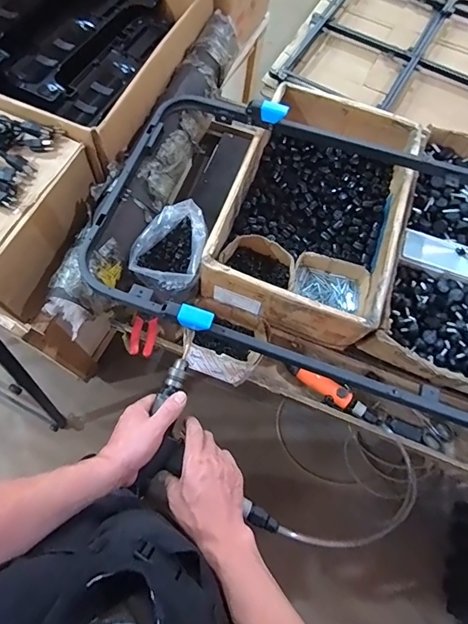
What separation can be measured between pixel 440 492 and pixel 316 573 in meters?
0.499

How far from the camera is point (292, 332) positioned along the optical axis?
92.7 centimetres

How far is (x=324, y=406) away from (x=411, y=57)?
1898 mm

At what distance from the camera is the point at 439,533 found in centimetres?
146.2

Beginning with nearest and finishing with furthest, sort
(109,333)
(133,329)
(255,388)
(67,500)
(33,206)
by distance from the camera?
1. (67,500)
2. (33,206)
3. (133,329)
4. (109,333)
5. (255,388)

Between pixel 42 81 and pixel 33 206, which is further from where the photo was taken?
pixel 42 81

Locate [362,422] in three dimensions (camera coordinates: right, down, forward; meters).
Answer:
(0.260, 0.218, 0.907)

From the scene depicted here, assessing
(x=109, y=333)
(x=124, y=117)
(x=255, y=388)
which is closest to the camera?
(x=124, y=117)

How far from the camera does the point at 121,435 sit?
60.1 centimetres

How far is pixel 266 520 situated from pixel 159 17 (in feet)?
3.840

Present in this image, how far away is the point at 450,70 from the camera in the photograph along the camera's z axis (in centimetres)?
194.0

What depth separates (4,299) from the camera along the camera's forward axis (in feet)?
2.487

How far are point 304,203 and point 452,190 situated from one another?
360mm

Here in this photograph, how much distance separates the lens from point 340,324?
797 millimetres

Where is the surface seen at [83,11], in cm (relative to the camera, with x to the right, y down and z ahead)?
(-38.9, -77.6, 94.0)

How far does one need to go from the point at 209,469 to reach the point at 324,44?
2236mm

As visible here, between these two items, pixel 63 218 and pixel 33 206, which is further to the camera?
pixel 63 218

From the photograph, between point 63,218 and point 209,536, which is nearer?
point 209,536

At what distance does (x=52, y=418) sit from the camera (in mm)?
1455

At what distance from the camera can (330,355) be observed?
3.099 ft

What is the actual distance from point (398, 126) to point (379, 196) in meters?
0.166

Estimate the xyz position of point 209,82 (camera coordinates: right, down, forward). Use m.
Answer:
(-0.060, -0.553, 0.917)

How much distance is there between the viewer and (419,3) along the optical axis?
7.077 feet
